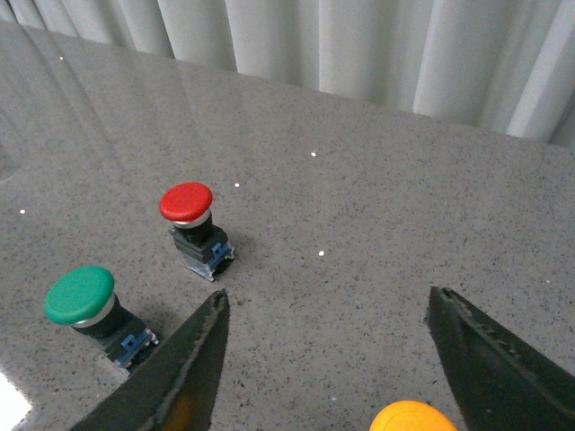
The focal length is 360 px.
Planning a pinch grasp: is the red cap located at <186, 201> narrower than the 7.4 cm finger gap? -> Yes.
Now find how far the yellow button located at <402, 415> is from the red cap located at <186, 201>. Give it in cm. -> 18.3 cm.
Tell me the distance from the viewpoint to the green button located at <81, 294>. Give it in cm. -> 20.4 cm.
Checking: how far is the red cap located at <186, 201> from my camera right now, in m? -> 0.250 m.
